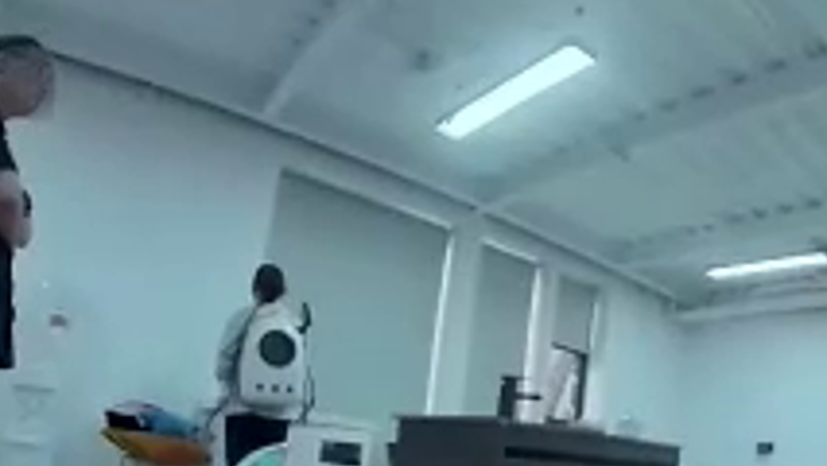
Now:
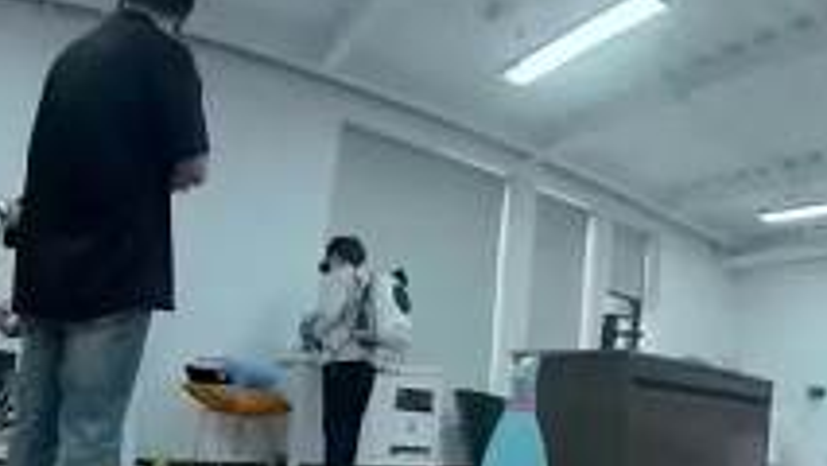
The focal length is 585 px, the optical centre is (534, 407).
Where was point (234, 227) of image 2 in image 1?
[163, 273]
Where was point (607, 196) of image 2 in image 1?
[554, 249]
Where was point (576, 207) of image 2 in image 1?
[523, 260]
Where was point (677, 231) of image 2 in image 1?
[626, 285]
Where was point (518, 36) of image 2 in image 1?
[455, 88]
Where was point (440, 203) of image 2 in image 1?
[382, 254]
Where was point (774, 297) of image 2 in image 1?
[724, 351]
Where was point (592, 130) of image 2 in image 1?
[533, 183]
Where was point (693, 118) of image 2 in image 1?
[635, 173]
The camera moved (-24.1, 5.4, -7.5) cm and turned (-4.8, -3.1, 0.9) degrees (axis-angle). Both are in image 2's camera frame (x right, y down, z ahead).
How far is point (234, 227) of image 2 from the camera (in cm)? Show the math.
Same point in image 1: (163, 273)
Lens distortion: too large to triangulate
Depth ≈ 330.6 cm
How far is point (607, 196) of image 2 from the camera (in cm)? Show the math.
Same point in image 1: (554, 249)
Lens distortion: too large to triangulate
Depth ≈ 521.3 cm
